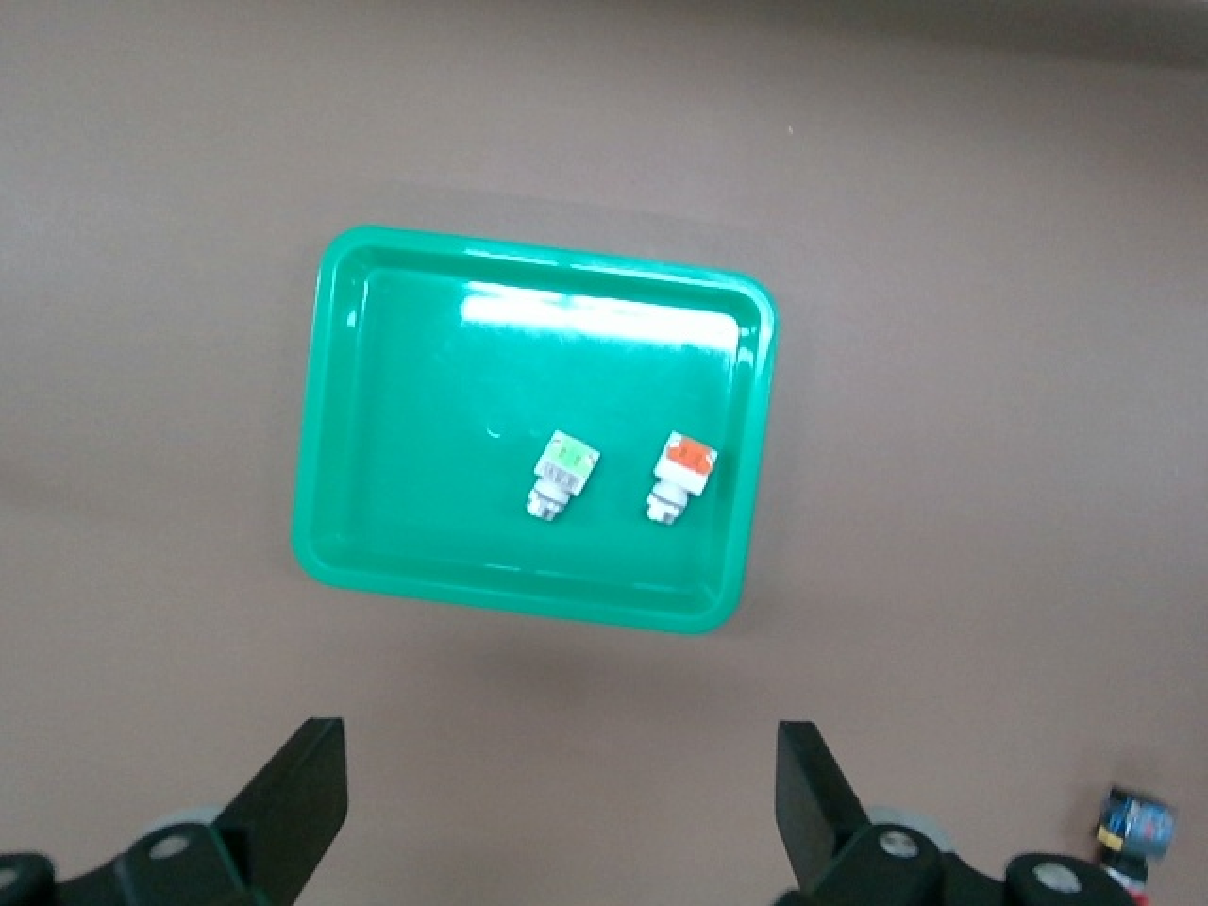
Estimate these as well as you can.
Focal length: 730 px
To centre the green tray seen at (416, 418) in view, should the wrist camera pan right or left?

left

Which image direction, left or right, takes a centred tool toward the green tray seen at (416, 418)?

left

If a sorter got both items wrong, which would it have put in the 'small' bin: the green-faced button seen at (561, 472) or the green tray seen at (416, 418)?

the green tray

